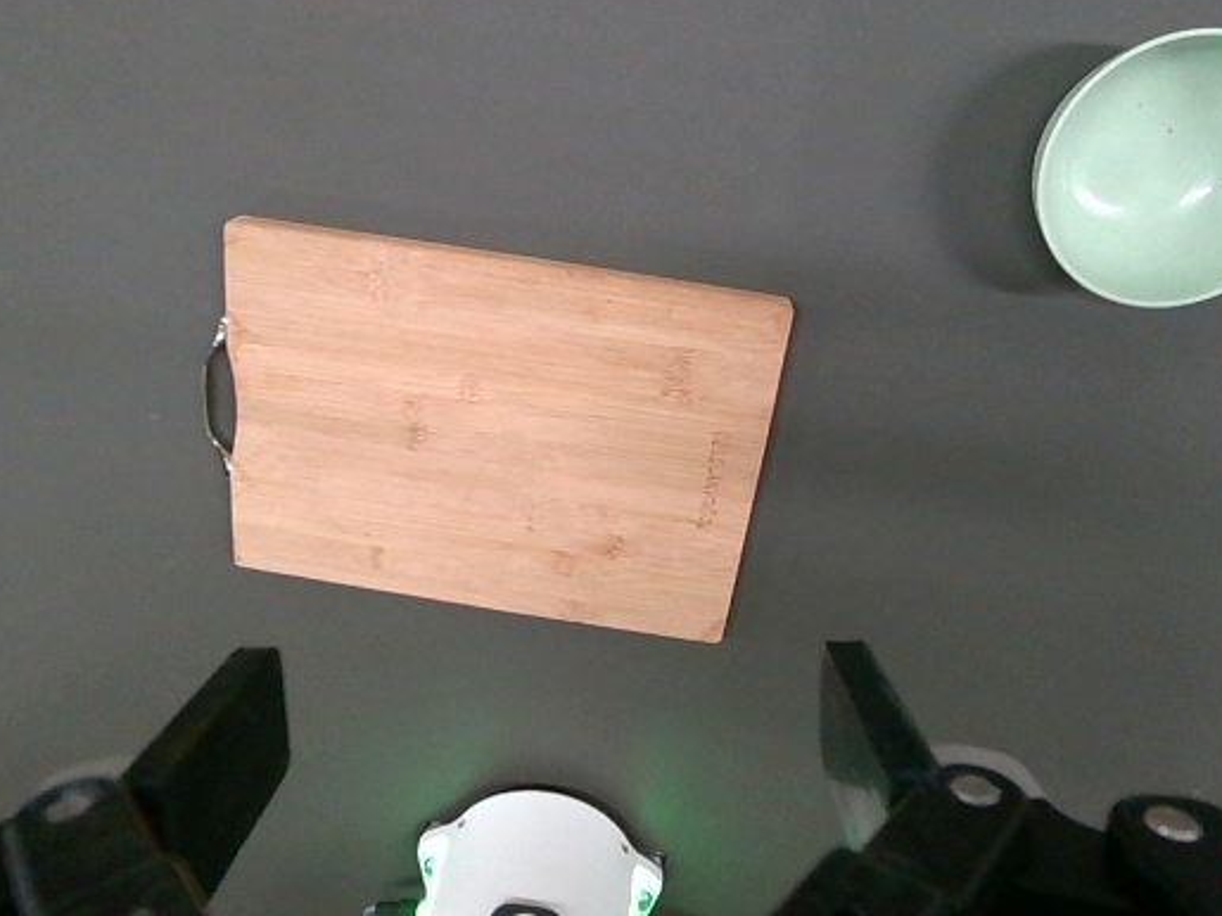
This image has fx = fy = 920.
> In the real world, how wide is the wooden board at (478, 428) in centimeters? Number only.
32.3
